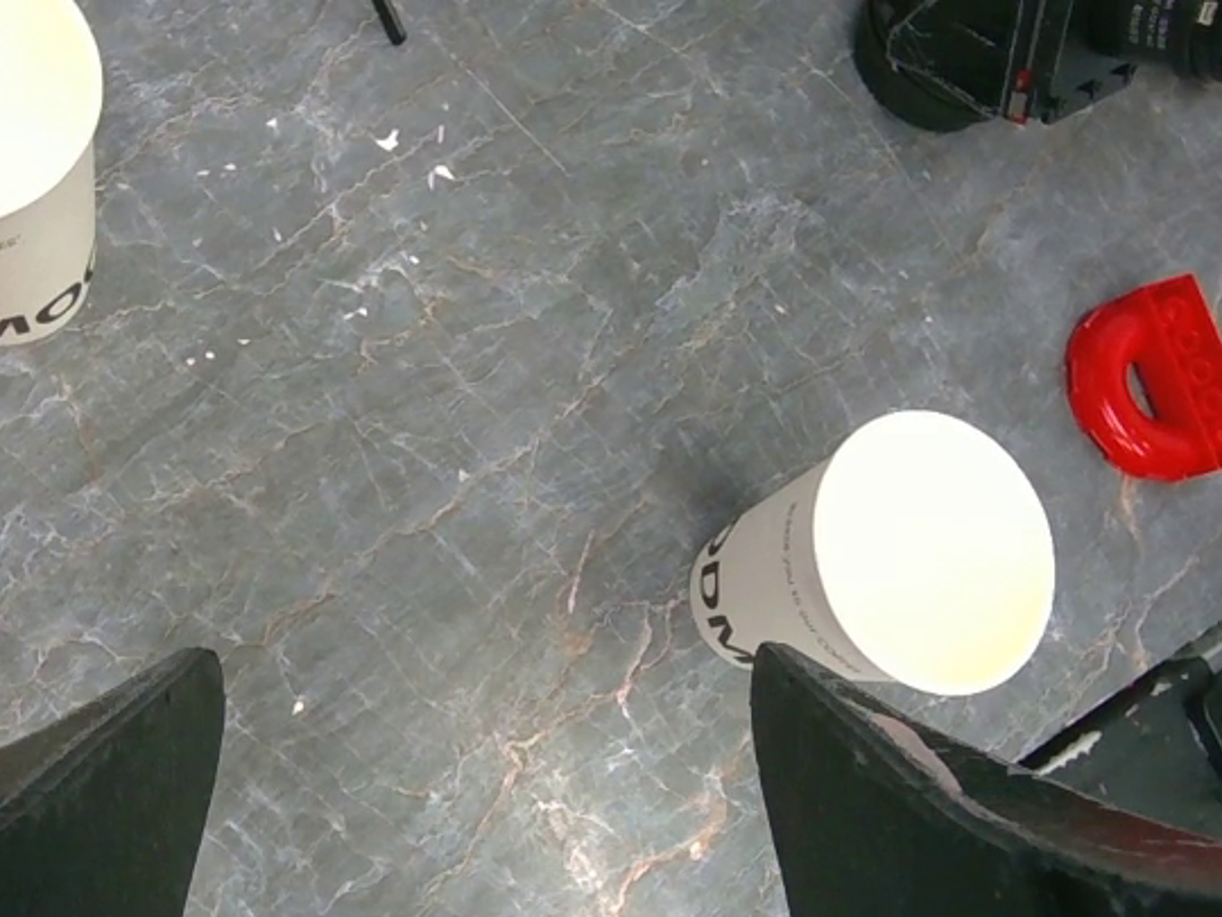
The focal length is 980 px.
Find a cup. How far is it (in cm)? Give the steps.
Location: (883, 571)
Endpoints: (733, 523), (1053, 571)
Apparent size = √((1053 − 733)² + (571 − 523)²) = 324 px
Actual size ≈ 10.3 cm
Depth = focal length × actual size ÷ apparent size = 980 × 10.3 ÷ 324 = 31.2 cm
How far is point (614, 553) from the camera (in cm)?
39.0
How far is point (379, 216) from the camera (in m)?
0.389
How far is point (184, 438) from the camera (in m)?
0.352
